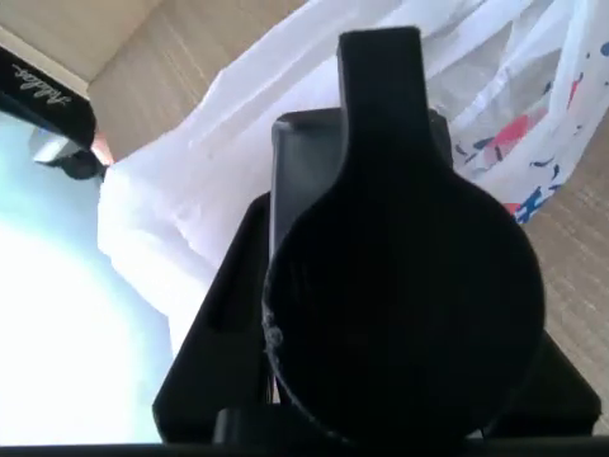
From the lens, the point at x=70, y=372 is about 1.428 metres away.
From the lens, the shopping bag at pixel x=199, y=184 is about 0.262 metres away.
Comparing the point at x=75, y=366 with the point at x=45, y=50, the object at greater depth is the point at x=75, y=366.
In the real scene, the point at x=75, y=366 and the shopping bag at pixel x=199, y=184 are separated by 1.461 metres, point to point.
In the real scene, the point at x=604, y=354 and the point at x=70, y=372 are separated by 1.621 metres, point to point.
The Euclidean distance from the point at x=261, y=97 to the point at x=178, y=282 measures 0.144 metres.
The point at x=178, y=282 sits 0.207 metres from the camera.
